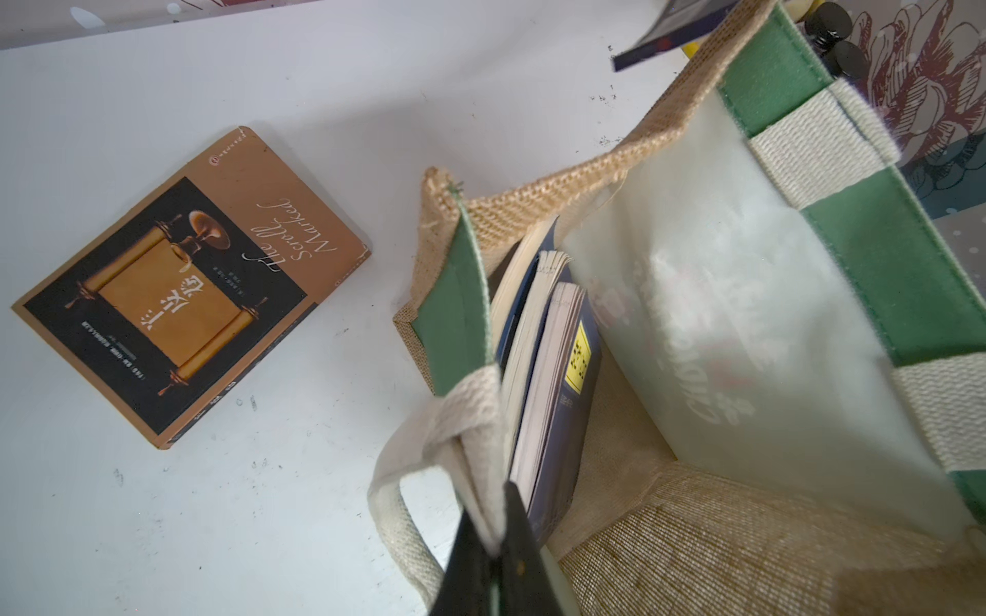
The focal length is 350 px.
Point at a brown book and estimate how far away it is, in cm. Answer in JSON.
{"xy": [183, 293], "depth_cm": 27.8}
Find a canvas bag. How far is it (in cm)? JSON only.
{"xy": [665, 537], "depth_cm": 21.4}
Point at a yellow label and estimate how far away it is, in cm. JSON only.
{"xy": [580, 355], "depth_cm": 21.1}
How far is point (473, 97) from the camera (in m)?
0.379
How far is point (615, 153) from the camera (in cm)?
10.3
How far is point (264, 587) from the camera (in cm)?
26.0
